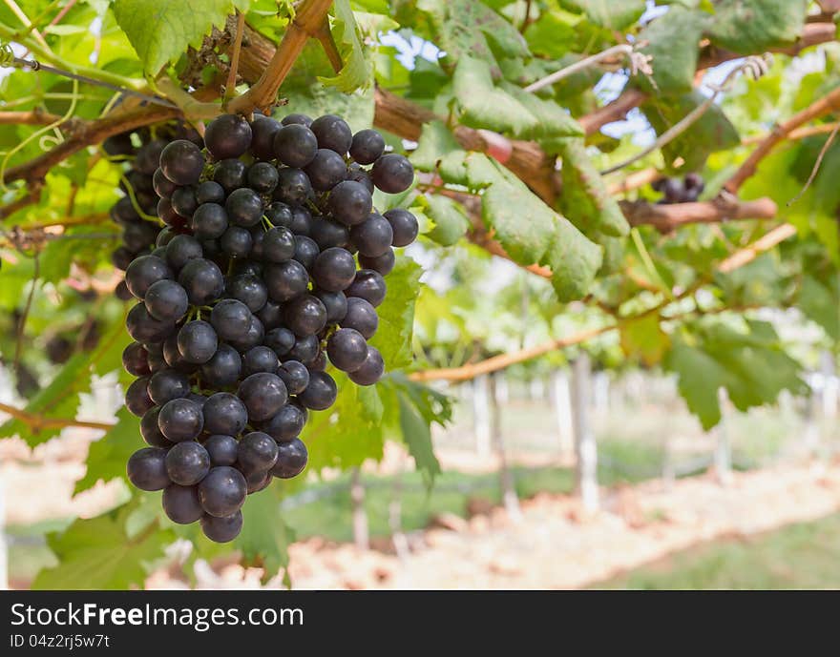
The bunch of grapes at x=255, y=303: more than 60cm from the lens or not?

No

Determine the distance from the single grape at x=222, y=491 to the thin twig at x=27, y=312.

25cm

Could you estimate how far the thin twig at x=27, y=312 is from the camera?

61cm

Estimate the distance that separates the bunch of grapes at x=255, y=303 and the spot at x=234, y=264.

2cm

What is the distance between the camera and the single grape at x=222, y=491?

42cm

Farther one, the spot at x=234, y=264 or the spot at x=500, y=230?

The spot at x=500, y=230

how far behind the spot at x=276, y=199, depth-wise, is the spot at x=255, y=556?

23cm

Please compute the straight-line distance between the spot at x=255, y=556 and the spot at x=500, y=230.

29cm

